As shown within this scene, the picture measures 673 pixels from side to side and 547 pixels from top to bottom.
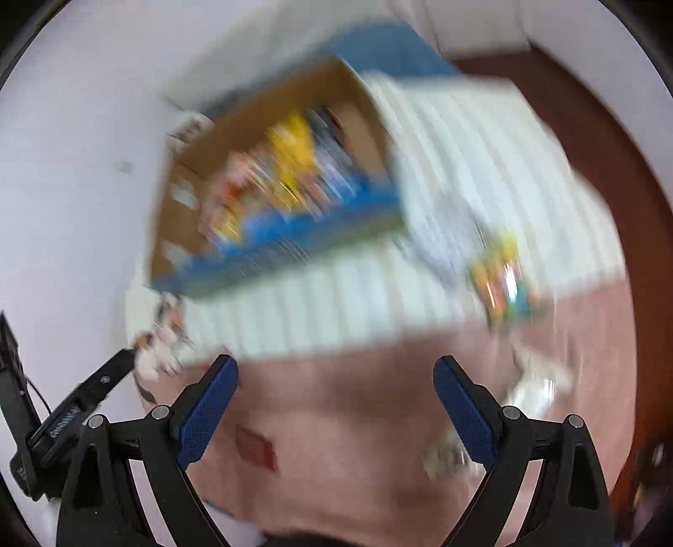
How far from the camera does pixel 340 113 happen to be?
346mm

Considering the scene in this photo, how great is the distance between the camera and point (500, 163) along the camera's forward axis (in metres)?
0.24

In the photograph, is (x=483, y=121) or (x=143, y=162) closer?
(x=483, y=121)

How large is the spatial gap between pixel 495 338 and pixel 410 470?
17.4cm

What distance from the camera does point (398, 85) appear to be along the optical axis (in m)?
0.34

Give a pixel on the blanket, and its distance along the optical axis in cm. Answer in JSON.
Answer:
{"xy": [336, 303], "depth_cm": 29.7}

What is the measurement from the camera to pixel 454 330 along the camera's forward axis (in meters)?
0.24

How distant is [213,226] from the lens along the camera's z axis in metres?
0.37

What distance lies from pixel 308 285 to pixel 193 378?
0.28m

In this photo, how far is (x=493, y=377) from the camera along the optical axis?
0.22 m

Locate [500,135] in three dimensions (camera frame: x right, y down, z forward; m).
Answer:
(0.214, -0.189, 0.242)

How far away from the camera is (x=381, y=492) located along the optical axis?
0.23m

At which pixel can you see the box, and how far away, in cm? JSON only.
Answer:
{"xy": [176, 227], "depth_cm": 35.7}

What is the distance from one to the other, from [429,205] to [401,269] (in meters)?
0.08

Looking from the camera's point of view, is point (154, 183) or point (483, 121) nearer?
point (483, 121)

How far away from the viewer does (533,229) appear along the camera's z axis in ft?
0.70

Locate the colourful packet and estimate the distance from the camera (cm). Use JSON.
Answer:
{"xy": [504, 277], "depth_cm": 22.4}

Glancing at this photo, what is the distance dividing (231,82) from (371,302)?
5.685 ft

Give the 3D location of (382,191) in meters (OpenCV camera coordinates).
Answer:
(0.037, -0.070, 0.189)
